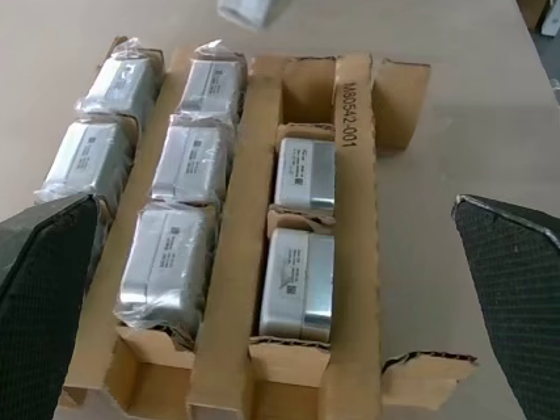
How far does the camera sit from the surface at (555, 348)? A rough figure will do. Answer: 0.08 m
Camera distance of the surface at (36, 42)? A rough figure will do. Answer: 0.33 m
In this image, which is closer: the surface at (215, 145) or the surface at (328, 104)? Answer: The surface at (215, 145)
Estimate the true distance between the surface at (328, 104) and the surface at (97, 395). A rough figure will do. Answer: 0.17 m
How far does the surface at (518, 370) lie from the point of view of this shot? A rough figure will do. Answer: 0.09 m
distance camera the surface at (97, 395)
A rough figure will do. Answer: 0.20 m
